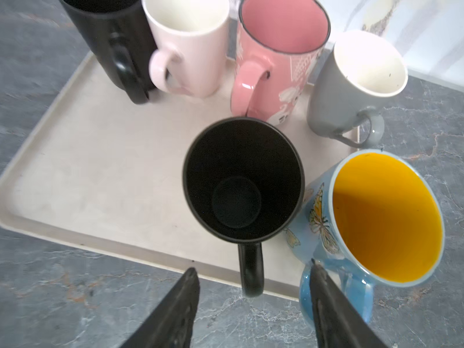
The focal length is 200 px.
> Sweeping a ruler's edge top-to-bottom across the picture, which object does it meet first, the black handle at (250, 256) or the black mug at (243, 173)?
the black mug
> For the black mug and the black handle to be equally far from the camera by moving only the black handle, should the black handle go toward the camera or away from the camera?
away from the camera
> Would the lens need a longer focus distance for the black mug than for the black handle?
yes
